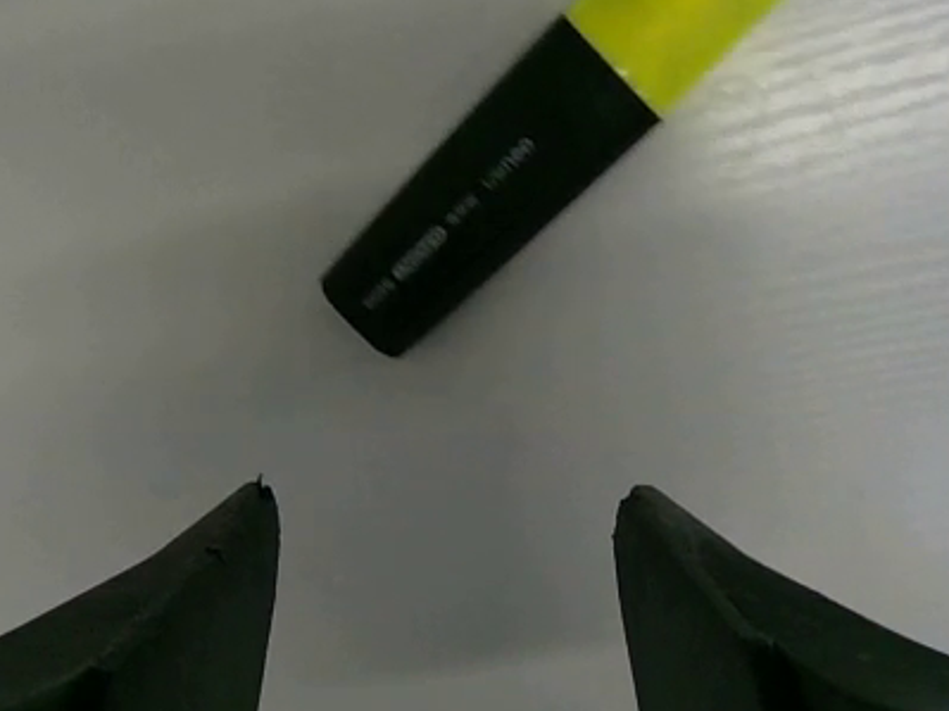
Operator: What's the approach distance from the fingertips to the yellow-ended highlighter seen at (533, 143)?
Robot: About 6.6 cm.
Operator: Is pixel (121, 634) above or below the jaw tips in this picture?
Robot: Below.
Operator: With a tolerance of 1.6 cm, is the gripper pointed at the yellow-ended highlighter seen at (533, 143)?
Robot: No.
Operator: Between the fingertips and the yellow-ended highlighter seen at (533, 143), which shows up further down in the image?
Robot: The fingertips.
